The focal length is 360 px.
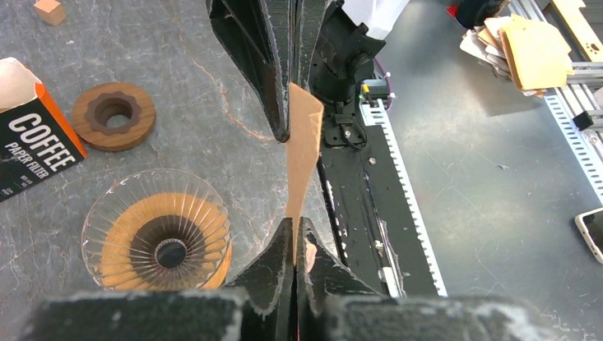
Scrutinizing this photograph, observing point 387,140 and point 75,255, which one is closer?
point 75,255

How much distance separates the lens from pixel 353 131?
542 millimetres

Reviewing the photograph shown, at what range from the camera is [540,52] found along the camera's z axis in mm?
632

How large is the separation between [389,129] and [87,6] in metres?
0.51

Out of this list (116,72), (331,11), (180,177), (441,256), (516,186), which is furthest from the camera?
(516,186)

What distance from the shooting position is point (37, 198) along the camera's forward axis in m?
0.42

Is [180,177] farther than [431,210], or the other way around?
[431,210]

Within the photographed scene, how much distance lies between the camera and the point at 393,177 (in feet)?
1.73

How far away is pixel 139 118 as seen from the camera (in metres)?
0.46

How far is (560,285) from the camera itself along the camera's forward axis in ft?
1.65

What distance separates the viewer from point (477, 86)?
65.1 cm

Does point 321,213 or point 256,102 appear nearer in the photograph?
point 321,213

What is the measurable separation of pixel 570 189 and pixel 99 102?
0.73 m

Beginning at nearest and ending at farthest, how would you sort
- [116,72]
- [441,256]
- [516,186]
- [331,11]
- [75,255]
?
1. [75,255]
2. [331,11]
3. [441,256]
4. [116,72]
5. [516,186]

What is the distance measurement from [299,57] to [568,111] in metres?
0.71

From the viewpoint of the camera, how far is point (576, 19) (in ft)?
2.88

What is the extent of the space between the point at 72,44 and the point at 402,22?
0.56 metres

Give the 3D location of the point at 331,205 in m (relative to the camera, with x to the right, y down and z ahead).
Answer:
(0.041, 0.049, 0.493)

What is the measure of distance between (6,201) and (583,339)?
75.8cm

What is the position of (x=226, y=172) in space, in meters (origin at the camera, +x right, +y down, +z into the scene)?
(-0.101, 0.004, 0.483)

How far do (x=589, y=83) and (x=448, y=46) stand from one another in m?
0.30

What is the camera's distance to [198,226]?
294 millimetres

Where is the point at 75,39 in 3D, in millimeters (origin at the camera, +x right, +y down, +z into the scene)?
(-337, -196, 532)
